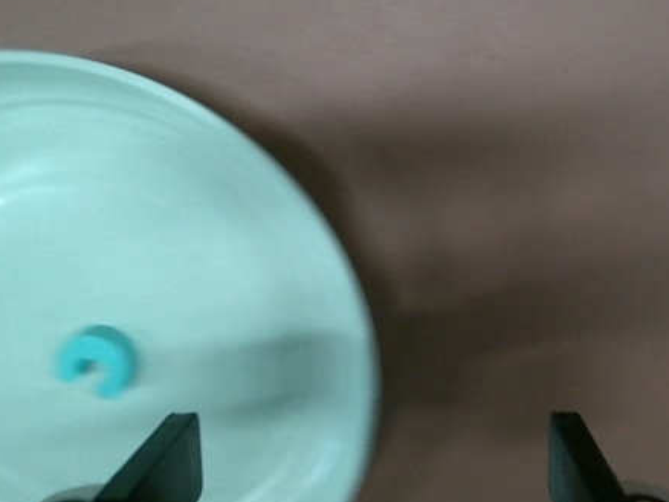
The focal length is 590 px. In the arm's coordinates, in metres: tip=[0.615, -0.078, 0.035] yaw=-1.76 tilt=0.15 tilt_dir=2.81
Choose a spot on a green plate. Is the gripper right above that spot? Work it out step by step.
Green plate: pixel (129, 267)
Where the gripper would land: (386, 352)
Gap right in the picture ~ -0.084 m
Gap up in the picture ~ 0.034 m
Picture right, in the arm's axes = (cos(yaw), sin(yaw)) = (cos(-1.76), sin(-1.76)) = (-0.188, -0.982)
Picture up, in the arm's axes = (-sin(yaw), cos(yaw)) = (0.982, -0.188)
Move = gap right * picture right + gap up * picture up = -0.084 * (-0.188, -0.982) + 0.034 * (0.982, -0.188) = (0.049, 0.076) m
Goal = tip + move = (0.615, -0.078) + (0.049, 0.076) = (0.664, -0.002) m
Length of the move = sqrt(0.049**2 + 0.076**2) = 0.090 m
Lined up (within 0.02 m)? 0.090 >= 0.02, so no
